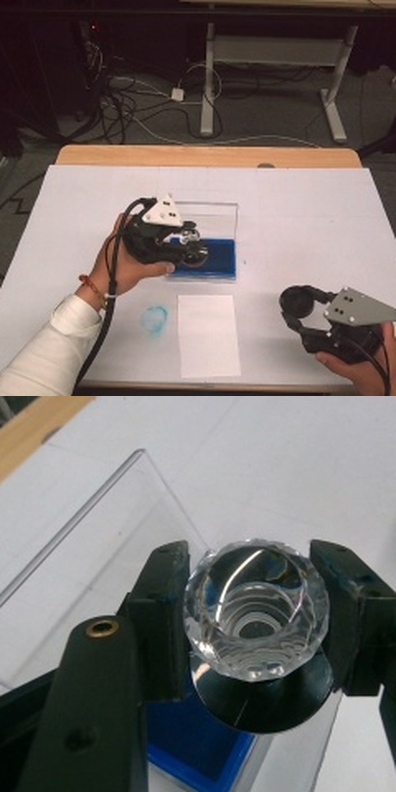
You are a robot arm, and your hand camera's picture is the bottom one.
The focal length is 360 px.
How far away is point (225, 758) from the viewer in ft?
0.608

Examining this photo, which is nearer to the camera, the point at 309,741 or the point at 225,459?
the point at 309,741

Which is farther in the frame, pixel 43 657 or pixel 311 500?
pixel 311 500

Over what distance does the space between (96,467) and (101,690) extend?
1.048 ft

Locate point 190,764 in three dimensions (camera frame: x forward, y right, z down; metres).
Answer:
(0.187, -0.004, 0.089)

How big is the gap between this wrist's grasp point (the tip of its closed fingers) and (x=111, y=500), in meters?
0.128

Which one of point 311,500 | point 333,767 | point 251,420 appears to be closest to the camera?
point 333,767

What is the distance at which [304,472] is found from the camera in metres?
0.302

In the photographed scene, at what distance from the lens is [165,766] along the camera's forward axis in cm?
18.8

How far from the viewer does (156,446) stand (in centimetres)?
34.6

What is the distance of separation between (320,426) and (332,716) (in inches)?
10.49

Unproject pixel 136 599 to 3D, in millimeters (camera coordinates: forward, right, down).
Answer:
(82, -14, 1)

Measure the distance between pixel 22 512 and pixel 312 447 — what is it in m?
0.263

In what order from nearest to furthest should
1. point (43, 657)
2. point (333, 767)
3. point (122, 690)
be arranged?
point (122, 690) → point (333, 767) → point (43, 657)

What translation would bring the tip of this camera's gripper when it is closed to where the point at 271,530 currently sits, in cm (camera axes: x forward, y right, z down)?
(16.9, 4.3, -4.5)

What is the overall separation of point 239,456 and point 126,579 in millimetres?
156

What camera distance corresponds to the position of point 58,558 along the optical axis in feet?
0.796

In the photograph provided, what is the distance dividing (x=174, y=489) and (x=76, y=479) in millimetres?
93

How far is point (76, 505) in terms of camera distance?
32.0 cm

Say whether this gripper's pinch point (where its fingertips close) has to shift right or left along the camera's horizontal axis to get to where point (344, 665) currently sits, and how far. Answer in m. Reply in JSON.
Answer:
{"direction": "right", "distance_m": 0.021}

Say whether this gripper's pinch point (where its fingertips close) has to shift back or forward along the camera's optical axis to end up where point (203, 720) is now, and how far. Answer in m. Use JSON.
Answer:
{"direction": "forward", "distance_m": 0.090}

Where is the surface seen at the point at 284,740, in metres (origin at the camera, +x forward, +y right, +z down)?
(0.198, 0.049, 0.083)

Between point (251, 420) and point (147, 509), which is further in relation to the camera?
point (251, 420)

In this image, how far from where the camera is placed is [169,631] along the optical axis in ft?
0.272

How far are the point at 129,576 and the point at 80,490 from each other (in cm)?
11.1

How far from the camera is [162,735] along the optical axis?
19.7 cm

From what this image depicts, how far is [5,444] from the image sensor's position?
411 mm
